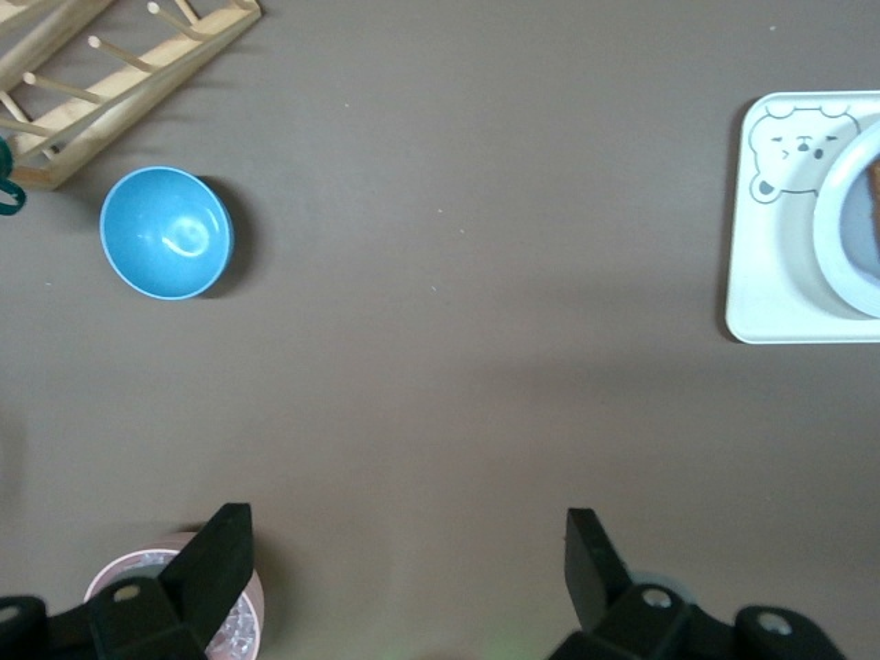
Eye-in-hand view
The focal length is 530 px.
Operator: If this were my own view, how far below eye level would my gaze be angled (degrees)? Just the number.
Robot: 80
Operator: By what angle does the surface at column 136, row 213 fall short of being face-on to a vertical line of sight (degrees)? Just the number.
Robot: 44
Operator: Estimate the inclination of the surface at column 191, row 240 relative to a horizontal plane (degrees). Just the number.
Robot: 1
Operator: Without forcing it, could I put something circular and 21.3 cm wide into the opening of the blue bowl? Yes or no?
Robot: No.
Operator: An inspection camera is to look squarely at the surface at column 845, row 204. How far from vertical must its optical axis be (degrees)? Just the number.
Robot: 2
